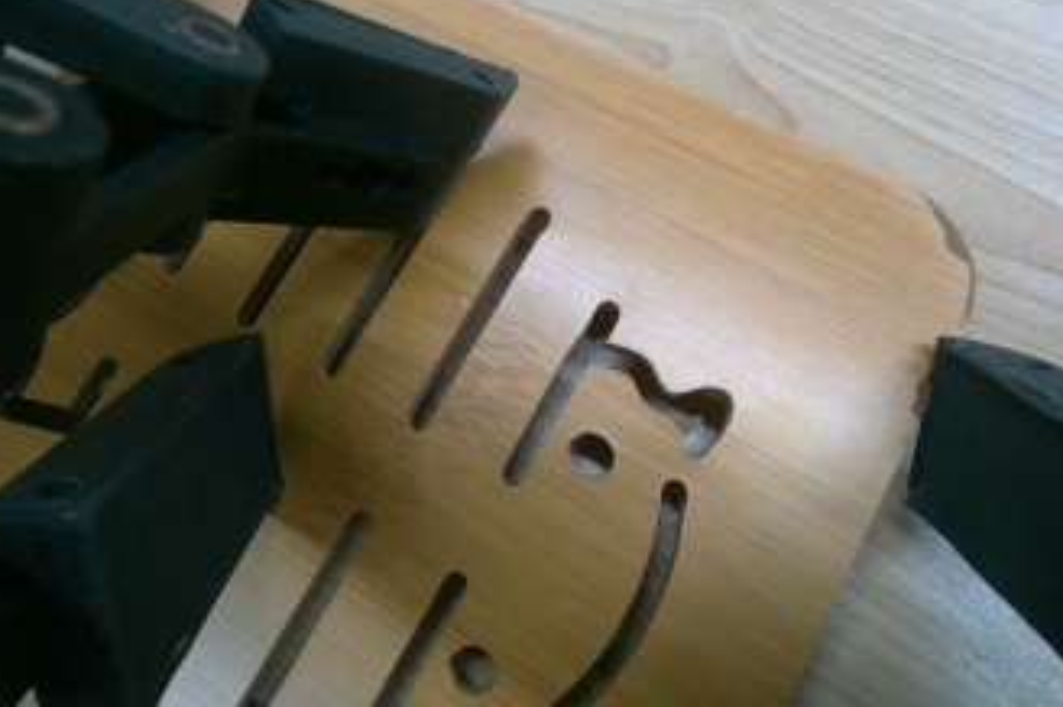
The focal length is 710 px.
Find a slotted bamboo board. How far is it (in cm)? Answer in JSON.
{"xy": [772, 264], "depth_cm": 8.9}
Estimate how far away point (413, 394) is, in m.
0.09
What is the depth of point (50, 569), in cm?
5.3
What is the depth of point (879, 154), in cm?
11.8
